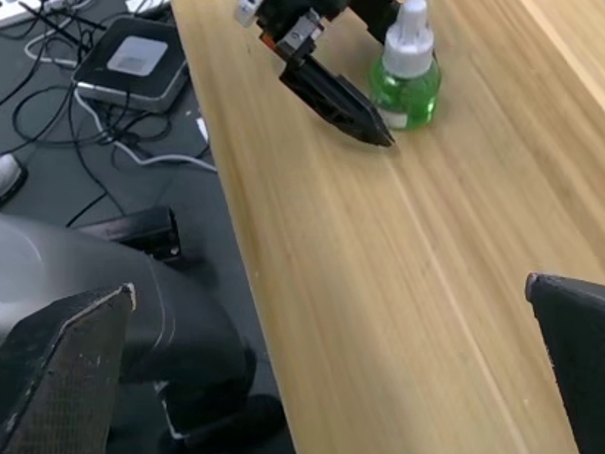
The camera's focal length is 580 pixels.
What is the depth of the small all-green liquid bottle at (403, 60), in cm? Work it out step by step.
True span ≈ 6.6 cm
Edges: (399, 10), (409, 126)
Span in pixels = √((409 − 399)² + (126 − 10)²) = 116 px
Distance = focal length × true span ÷ span in pixels = 580 × 6.6 ÷ 116 = 33.0 cm
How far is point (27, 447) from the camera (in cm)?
6.2
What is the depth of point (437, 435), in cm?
25.8
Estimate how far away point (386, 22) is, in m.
0.34
